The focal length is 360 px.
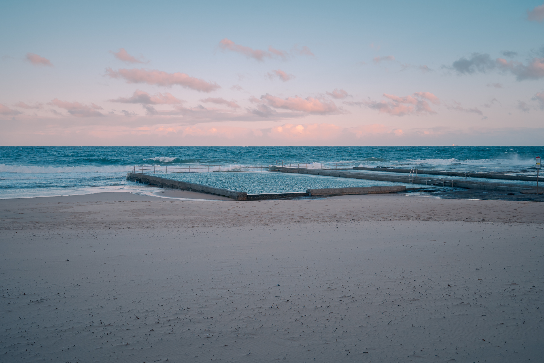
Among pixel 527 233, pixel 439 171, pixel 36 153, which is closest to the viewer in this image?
pixel 527 233

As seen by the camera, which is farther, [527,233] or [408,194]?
[408,194]

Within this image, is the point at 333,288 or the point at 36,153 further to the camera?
the point at 36,153

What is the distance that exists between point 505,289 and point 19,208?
1374 centimetres

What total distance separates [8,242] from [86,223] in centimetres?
239

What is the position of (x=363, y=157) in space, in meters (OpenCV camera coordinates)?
(18.20, -4.74, 71.56)

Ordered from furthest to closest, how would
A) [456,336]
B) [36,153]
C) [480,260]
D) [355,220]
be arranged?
[36,153], [355,220], [480,260], [456,336]

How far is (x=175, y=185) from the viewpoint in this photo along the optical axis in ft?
67.4

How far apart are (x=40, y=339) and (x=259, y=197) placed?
39.0 ft

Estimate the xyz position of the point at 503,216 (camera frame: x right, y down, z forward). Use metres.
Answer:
(6.13, 0.93, 9.58)

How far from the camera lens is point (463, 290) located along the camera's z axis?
419cm

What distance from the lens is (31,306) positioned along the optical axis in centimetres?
379

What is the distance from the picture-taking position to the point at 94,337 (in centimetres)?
320

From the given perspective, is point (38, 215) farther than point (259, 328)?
Yes

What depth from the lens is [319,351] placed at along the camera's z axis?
9.87 feet

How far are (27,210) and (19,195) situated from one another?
7.85 metres

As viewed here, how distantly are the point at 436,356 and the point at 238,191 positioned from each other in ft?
46.3

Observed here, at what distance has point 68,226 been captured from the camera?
852cm

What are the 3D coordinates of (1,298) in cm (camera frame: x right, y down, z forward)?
(-297, 128, 397)

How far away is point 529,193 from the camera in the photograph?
599 inches

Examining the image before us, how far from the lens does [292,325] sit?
3.43 metres

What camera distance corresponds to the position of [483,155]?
77.2 meters

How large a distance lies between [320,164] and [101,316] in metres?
49.2
